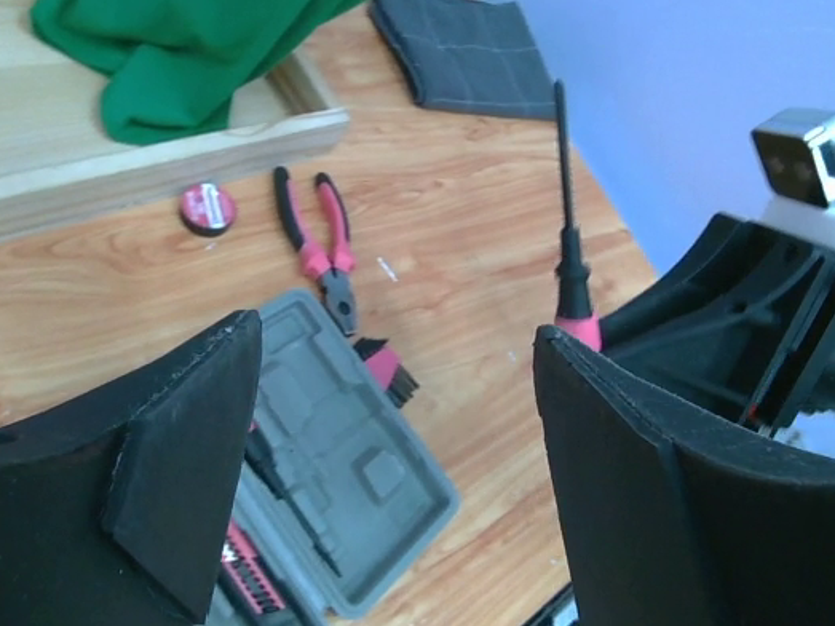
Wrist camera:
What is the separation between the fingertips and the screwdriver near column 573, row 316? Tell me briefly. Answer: It's 16 centimetres.
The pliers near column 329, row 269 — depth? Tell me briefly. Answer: Approximately 50 centimetres.
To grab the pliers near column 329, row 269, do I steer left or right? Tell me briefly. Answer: Left, I think.
